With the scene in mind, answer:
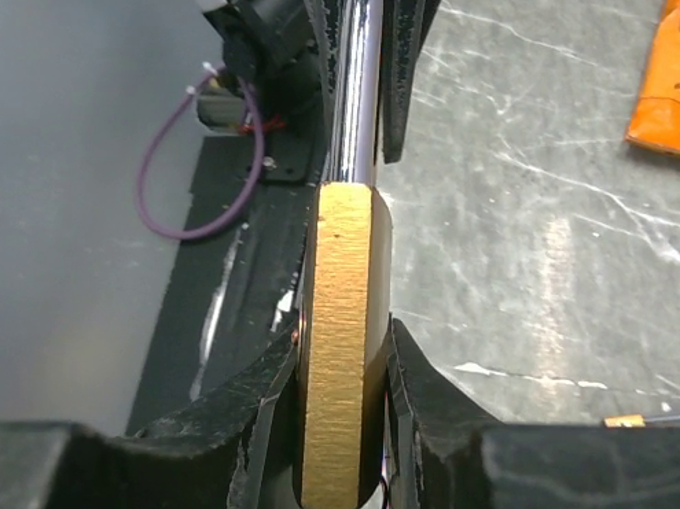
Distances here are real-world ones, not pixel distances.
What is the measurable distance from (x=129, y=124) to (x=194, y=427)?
566 mm

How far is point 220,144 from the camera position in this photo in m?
0.541

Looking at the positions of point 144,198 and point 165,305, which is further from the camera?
point 144,198

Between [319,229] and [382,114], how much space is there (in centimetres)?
5.8

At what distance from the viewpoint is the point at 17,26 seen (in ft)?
2.244

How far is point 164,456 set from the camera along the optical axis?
0.045 m

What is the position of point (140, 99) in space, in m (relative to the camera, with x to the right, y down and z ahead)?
(-0.213, -0.167, 0.592)

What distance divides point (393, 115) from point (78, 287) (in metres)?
0.461

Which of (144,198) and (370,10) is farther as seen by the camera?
(144,198)

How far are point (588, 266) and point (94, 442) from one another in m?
0.443

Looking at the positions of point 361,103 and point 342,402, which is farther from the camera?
point 361,103

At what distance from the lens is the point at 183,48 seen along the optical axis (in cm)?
61.0

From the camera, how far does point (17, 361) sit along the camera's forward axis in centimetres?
49.4

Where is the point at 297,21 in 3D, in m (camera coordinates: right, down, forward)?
(-0.033, -0.184, 0.431)

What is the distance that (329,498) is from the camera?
0.080m

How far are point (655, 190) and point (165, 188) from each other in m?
0.446

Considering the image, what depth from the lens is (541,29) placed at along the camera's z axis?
52.7 centimetres

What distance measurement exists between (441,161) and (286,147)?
147 millimetres

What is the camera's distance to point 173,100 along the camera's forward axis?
582 millimetres

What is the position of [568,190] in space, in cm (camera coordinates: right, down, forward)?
(19.6, -5.6, 45.5)

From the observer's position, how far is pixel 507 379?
0.405 meters

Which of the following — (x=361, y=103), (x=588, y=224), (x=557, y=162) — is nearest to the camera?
(x=361, y=103)

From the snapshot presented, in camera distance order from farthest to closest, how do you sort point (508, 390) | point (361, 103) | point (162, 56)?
point (162, 56)
point (508, 390)
point (361, 103)
